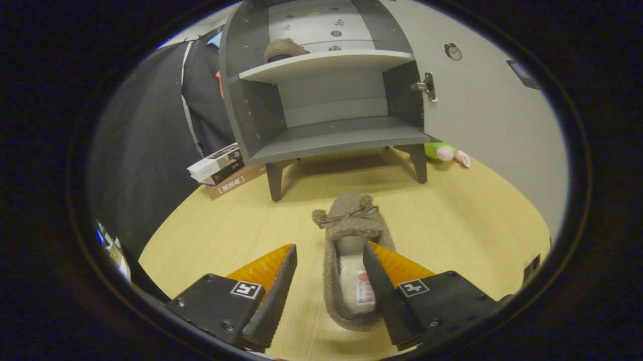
(1) Which has the larger depth value, point (417,132) or point (383,94)?
[A] point (383,94)
[B] point (417,132)
Solution: [A]
(2) Find the real distance, not the image one, between point (270,144) and point (417,132).
[A] 1.3 in
[B] 6.0 in
[C] 12.6 in
[D] 2.8 in
Solution: [C]
(3) I wonder if point (234,167) is further away from the camera than point (270,144).
[A] No
[B] Yes
Solution: [B]
(4) Depth-wise, which is further back, point (428,238) or point (409,159)?
[A] point (409,159)
[B] point (428,238)
Solution: [A]
